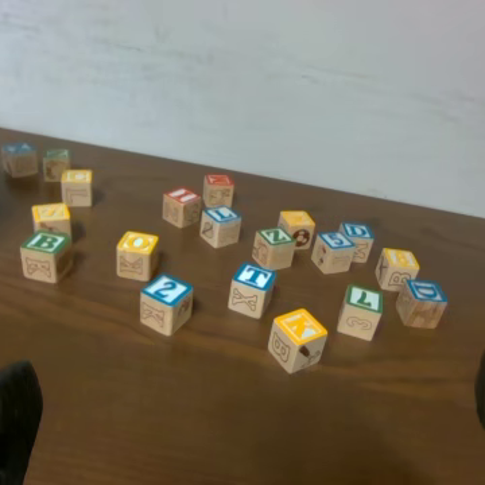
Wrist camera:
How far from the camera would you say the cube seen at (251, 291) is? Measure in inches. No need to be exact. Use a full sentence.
The cube seen at (251, 291) is at a depth of 14 inches.
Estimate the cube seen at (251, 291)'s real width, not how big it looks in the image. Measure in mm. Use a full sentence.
To grasp the cube seen at (251, 291), the gripper must open about 31 millimetres.
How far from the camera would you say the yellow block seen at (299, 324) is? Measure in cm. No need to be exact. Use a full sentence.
The yellow block seen at (299, 324) sits 32 centimetres from the camera.
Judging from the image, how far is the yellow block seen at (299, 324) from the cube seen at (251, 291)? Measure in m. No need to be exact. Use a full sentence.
The real-world distance between the yellow block seen at (299, 324) and the cube seen at (251, 291) is approximately 0.05 metres.
